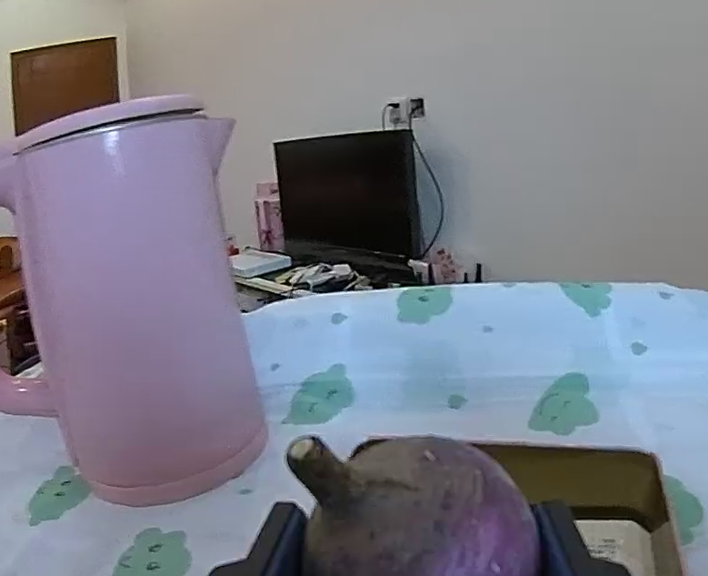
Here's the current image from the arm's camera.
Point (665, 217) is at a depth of 127.3 centimeters.
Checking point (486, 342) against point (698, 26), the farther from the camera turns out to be point (698, 26).
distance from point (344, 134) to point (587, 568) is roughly 196.1 centimeters
